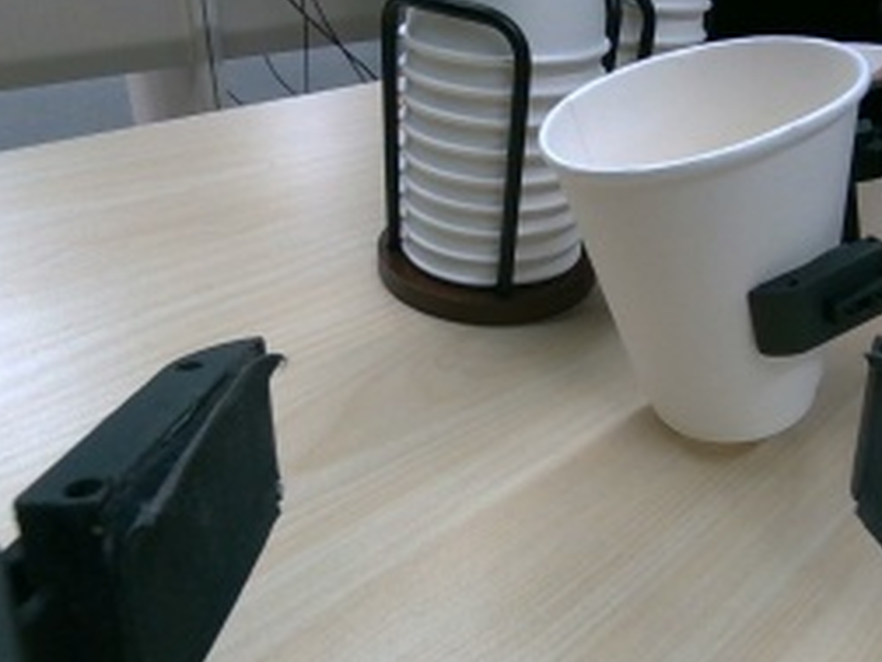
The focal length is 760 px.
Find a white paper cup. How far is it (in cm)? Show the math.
Location: (705, 103)
Opposite edges: (705, 47), (705, 439)
Size in pixels = 439 - 47 = 392 px
Real size ≈ 13.0 cm
Depth = focal length × real size / size in pixels = 760 × 13.0 / 392 = 25.2 cm
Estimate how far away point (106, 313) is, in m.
0.311
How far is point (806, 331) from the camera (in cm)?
21.1
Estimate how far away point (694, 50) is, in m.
0.250
